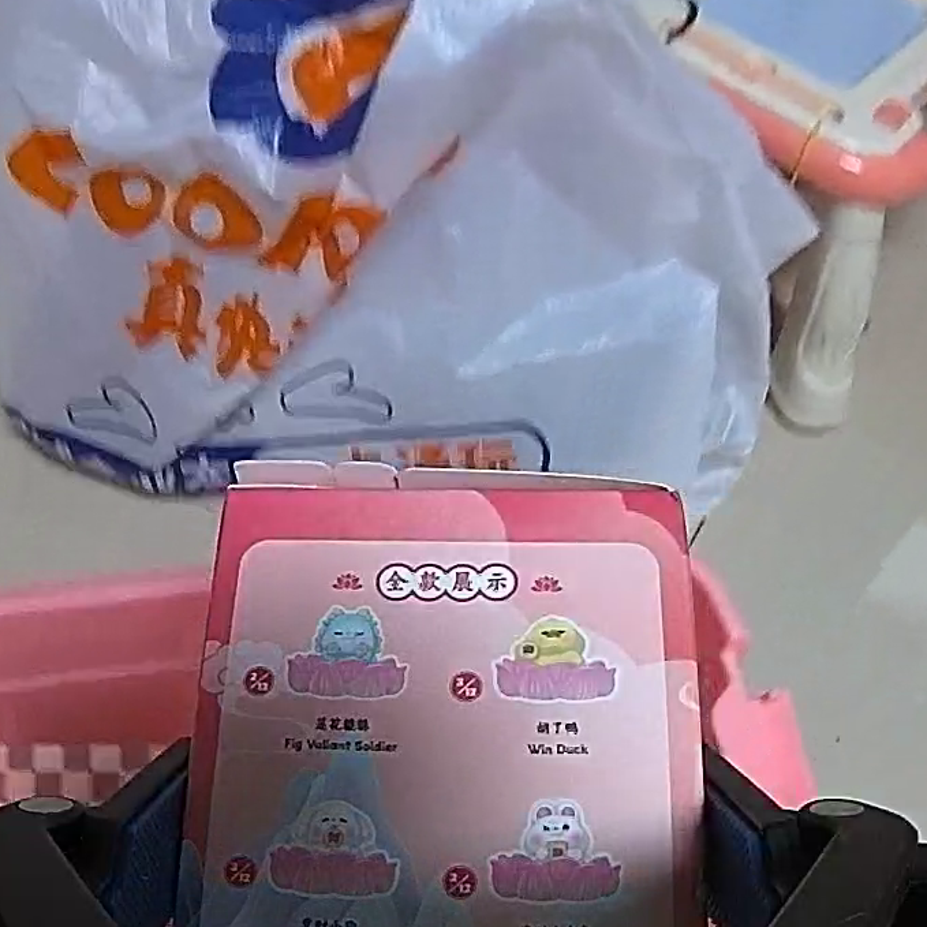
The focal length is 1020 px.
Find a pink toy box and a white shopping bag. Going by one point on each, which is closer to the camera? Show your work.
Pink toy box: at (449, 765), depth: about 11.3 cm
White shopping bag: at (251, 176), depth: about 33.5 cm
Compare the depths: 11.3 < 33.5
Answer: pink toy box
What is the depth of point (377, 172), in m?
0.32
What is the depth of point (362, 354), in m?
0.40
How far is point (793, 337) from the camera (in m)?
0.51
